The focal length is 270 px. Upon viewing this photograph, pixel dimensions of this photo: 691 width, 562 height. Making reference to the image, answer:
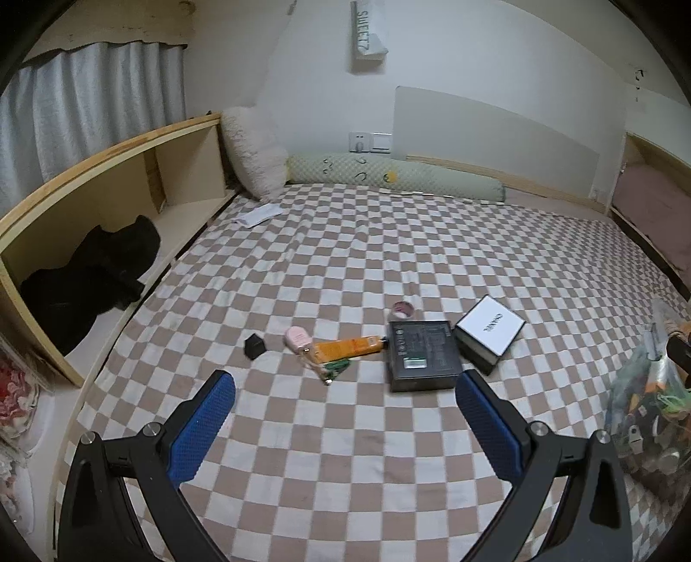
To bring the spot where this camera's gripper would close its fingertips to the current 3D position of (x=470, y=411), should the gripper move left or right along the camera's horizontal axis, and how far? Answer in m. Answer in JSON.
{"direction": "right", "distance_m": 0.052}

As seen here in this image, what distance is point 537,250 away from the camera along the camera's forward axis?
0.655m

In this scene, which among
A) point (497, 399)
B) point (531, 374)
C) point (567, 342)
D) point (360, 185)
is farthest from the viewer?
point (360, 185)

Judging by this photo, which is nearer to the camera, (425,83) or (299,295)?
(299,295)

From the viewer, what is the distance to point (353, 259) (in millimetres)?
586

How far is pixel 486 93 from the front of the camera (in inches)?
28.32

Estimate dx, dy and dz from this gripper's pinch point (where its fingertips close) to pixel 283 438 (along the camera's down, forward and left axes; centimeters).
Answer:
(14.2, 16.2, 7.3)

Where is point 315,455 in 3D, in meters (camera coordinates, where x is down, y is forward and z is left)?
(0.193, 0.280, 0.032)

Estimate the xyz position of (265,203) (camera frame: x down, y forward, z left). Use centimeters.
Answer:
(-29.1, 77.8, 24.2)

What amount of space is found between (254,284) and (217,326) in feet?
0.393

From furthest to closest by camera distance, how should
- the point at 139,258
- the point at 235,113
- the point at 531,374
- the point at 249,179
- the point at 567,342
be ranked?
1. the point at 249,179
2. the point at 235,113
3. the point at 139,258
4. the point at 567,342
5. the point at 531,374

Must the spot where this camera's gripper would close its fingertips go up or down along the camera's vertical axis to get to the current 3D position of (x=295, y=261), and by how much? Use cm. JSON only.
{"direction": "up", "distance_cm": 10.9}

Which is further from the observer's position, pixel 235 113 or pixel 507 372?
pixel 235 113

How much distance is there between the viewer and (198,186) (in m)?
0.722

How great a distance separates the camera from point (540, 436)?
57 millimetres

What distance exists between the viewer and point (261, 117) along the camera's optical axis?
0.697 meters

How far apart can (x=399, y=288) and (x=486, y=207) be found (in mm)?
637

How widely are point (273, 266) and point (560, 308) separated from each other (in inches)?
26.36

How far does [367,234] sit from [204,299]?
42.6 cm

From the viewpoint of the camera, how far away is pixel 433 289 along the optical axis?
1.696ft

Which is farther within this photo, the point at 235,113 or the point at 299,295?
the point at 235,113

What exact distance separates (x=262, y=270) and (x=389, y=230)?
1.167 feet

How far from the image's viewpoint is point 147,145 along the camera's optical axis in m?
0.357

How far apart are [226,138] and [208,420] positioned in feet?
2.671

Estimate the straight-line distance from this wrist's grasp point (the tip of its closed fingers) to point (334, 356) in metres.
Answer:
0.270

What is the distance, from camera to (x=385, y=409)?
0.338 meters

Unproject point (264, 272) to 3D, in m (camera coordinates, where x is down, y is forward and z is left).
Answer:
(-0.049, 0.525, 0.161)
